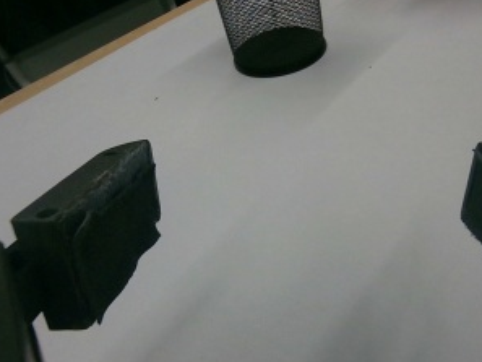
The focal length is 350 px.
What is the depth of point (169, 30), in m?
0.421
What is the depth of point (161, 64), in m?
0.353
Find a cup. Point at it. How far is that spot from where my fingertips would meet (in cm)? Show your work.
Where the fingertips would meet: at (318, 178), depth ≈ 11.2 cm
Cup: at (270, 21), depth ≈ 26.3 cm
Ahead = object depth - fingertip depth = 26.3 - 11.2 = 15.1 cm
Right of the fingertips ≈ -2.3 cm
Down from the fingertips ≈ -11.5 cm
Distance = √(ahead² + right² + down²) = √(15.1² + (-2.3)² + (-11.5)²) = 19.1 cm
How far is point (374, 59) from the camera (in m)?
0.282
